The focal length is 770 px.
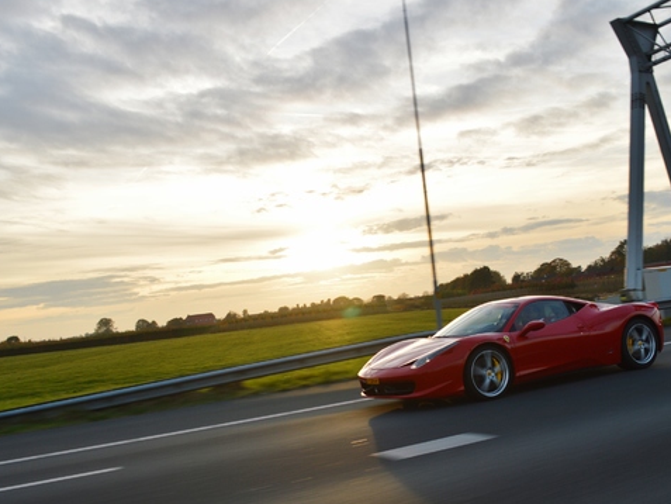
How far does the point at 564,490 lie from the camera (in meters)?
4.94

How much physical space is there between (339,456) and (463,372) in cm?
279

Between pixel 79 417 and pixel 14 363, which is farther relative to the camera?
pixel 14 363

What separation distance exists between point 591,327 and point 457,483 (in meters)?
5.65

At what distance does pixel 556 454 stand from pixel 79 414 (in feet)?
26.7

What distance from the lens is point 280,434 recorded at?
817 cm

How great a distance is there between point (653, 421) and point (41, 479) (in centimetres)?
556

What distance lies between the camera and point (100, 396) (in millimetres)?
11714

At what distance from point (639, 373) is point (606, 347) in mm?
537

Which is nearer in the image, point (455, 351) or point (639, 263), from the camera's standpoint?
point (455, 351)

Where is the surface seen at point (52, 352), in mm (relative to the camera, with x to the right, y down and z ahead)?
(-12346, 4399, 33664)

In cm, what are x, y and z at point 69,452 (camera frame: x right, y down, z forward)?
(-293, 221, 846)

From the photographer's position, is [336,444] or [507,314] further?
[507,314]

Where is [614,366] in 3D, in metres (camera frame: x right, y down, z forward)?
(4.14, 1.71, 11.44)

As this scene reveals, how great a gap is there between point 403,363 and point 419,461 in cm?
299

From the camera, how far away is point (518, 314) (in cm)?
988

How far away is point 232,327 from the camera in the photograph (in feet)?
123

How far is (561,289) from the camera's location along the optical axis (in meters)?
28.6

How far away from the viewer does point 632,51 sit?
69.4 feet

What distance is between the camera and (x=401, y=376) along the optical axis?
887 centimetres

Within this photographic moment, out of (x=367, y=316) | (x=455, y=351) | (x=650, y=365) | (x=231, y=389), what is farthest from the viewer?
(x=367, y=316)

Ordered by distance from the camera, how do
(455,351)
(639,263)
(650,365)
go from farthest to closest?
(639,263) > (650,365) > (455,351)

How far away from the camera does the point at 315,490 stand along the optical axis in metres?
5.48
